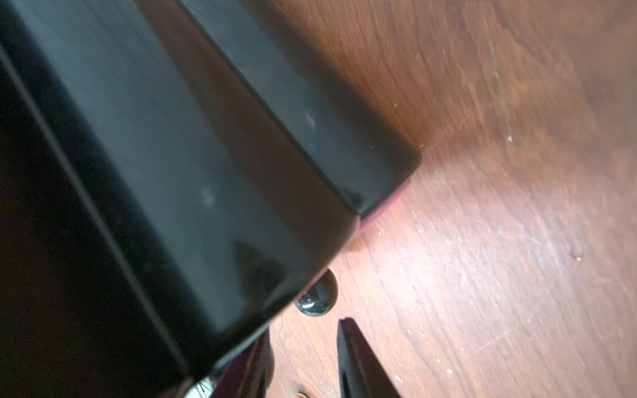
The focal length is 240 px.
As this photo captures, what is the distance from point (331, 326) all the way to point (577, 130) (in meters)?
0.201

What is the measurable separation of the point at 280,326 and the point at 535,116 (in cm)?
28.3

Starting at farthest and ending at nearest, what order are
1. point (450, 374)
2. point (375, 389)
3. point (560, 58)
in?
point (450, 374) > point (560, 58) > point (375, 389)

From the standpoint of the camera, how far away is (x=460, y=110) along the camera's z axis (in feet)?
0.346

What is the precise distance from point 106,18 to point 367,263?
171mm

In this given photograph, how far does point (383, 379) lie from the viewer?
6.6 cm

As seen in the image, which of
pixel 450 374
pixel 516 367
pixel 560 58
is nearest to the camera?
pixel 560 58

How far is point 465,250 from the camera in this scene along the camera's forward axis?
125 millimetres

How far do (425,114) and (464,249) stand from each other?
67mm

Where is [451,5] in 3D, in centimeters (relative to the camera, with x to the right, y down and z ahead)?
(5.1, -7.0, 9.5)

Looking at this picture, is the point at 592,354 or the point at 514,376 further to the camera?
the point at 514,376

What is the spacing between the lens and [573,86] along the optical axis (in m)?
0.085

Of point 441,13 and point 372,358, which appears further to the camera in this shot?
point 441,13

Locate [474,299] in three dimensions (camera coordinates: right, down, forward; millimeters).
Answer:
(83, 50, 132)

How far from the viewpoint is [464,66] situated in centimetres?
9.9

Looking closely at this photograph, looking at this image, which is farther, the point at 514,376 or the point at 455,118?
the point at 514,376

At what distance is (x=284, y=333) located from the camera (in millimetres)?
281

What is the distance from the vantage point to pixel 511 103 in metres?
0.095

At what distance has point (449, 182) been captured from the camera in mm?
118

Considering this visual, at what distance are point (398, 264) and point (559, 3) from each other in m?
0.124

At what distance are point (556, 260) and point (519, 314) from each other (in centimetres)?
3.3

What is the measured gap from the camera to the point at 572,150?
3.57 inches

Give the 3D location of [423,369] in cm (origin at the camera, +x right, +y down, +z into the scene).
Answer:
(7.2, 11.1, 17.2)
